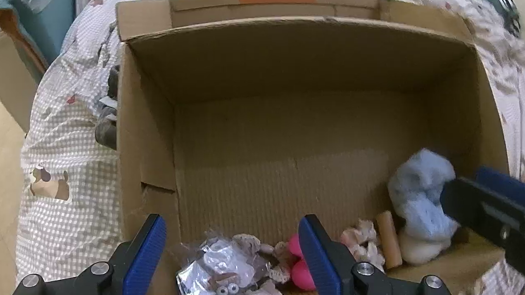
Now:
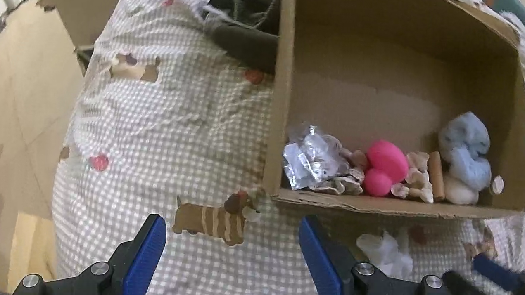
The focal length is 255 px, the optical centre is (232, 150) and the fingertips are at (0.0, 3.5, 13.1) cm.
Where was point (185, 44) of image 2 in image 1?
[89, 150]
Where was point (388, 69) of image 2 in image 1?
[310, 128]
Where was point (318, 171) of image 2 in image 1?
[225, 289]
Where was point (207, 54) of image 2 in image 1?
[107, 160]
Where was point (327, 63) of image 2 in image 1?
[227, 147]
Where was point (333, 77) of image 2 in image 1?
[238, 162]
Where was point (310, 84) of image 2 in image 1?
[209, 180]
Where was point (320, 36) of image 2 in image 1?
[216, 113]
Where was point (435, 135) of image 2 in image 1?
[383, 187]
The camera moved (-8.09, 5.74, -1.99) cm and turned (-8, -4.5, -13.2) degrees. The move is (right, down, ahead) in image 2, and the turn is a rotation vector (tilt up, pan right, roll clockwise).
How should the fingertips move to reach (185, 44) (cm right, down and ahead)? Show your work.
Match in image 1: (89, 150)
Lens distortion: too large to triangulate
Depth ≈ 29.2 cm
Right of the camera ≈ -5.7 cm
Down from the camera ≈ -13.1 cm
Offset = (right, down, depth) - fingertips = (-5.7, -13.1, 29.2) - (0.0, 3.5, 13.1) = (-5.7, -16.6, 16.1) cm
Between the fingers? no
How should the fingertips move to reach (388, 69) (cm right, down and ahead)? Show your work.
Match in image 1: (310, 128)
Lens distortion: too large to triangulate
Depth ≈ 23.2 cm
Right of the camera ≈ 17.3 cm
Down from the camera ≈ -8.9 cm
Offset = (right, down, depth) - fingertips = (17.3, -8.9, 23.2) - (0.0, 3.5, 13.1) = (17.3, -12.4, 10.1) cm
Between the fingers? no
